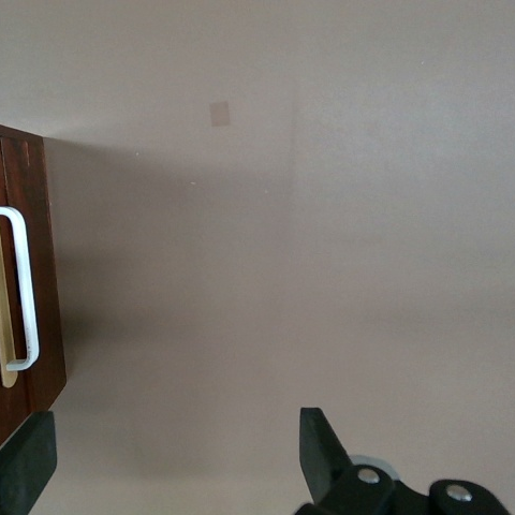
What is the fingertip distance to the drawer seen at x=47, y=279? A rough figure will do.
The gap from the gripper tips to the drawer seen at x=47, y=279 is around 43cm.
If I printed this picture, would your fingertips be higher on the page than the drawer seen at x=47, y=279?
No.
